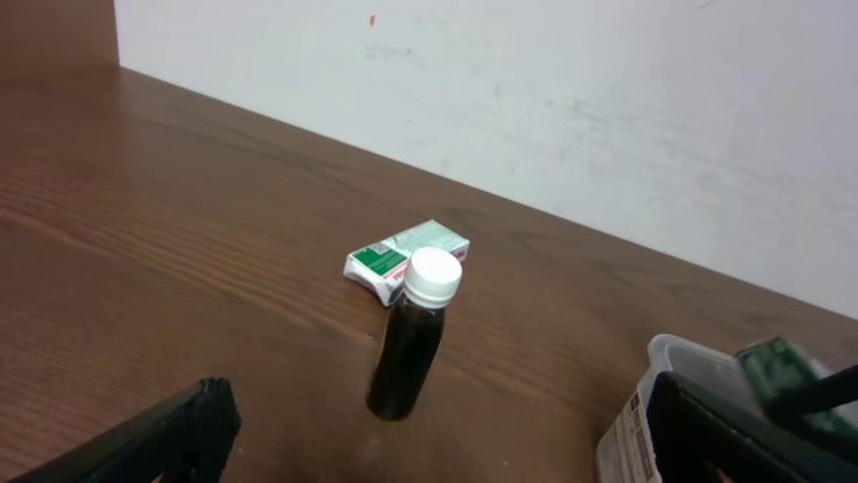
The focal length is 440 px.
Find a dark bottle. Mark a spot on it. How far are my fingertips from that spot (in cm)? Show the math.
Where the fingertips would meet: pixel (428, 396), depth ≈ 9.5 cm
Dark bottle: pixel (433, 273), depth ≈ 23.0 cm
Forward = object depth - fingertip depth = 23.0 - 9.5 = 13.5 cm
Right of the fingertips ≈ 0.2 cm
Down from the fingertips ≈ -1.8 cm
Straight-line distance = sqrt(forward^2 + right^2 + down^2) = sqrt(13.5^2 + 0.2^2 + (-1.8)^2) = 13.6 cm
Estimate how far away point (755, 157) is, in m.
0.532
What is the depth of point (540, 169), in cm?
59.1
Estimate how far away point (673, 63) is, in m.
0.500
